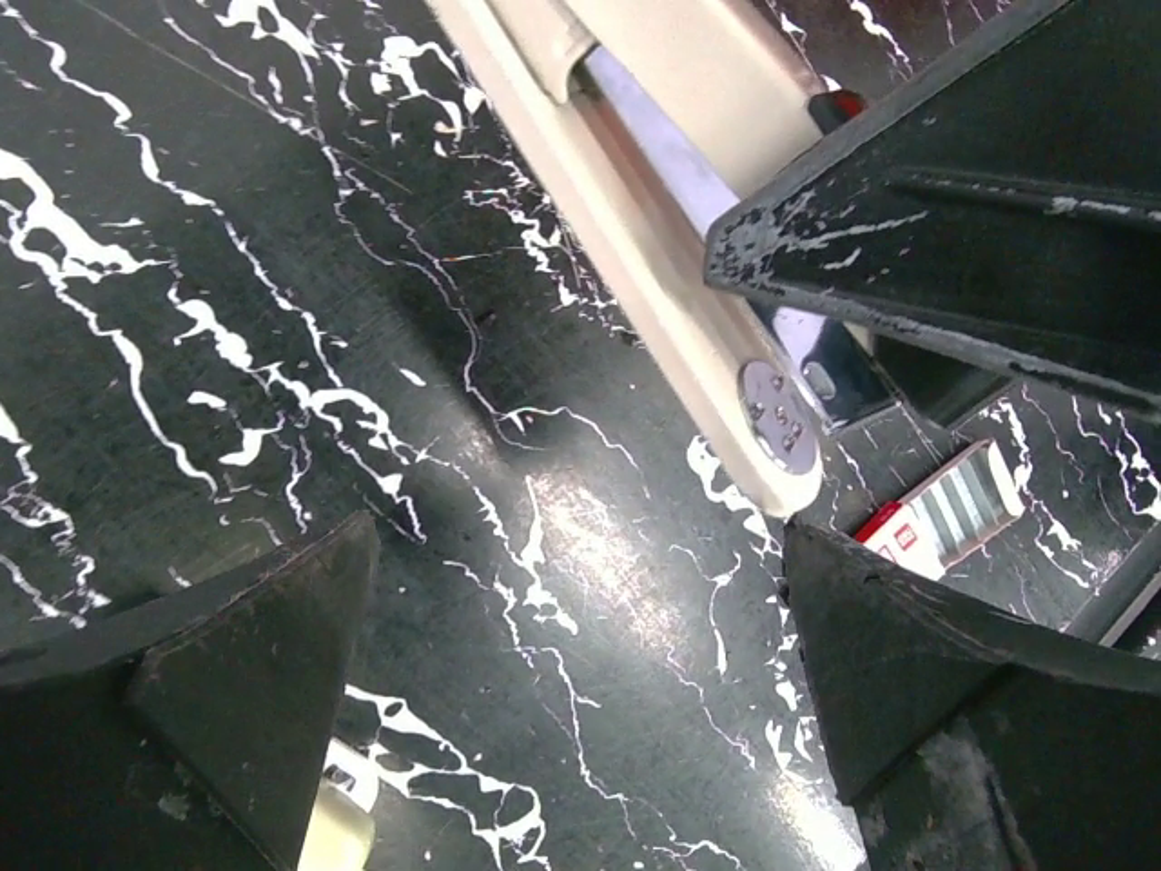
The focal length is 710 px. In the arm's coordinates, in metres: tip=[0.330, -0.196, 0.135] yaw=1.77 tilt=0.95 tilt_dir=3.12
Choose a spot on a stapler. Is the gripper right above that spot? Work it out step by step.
Stapler: pixel (650, 109)
Going straight down, the gripper lands at: (481, 508)
Error right in the image ≈ 0.009 m
Error up in the image ≈ 0.083 m
Image right, in the arm's axes = (cos(yaw), sin(yaw)) = (cos(1.77), sin(1.77)) = (-0.198, 0.980)
Image up, in the arm's axes = (-sin(yaw), cos(yaw)) = (-0.980, -0.198)
Move = error right * image right + error up * image up = 0.009 * (-0.198, 0.980) + 0.083 * (-0.980, -0.198) = (-0.083, -0.008) m
Goal = tip + move = (0.330, -0.196) + (-0.083, -0.008) = (0.247, -0.204) m
Distance to move = sqrt((-0.083)^2 + (-0.008)^2) = 0.083 m
Lined up (within 0.02 m)? 0.083 >= 0.02, so no
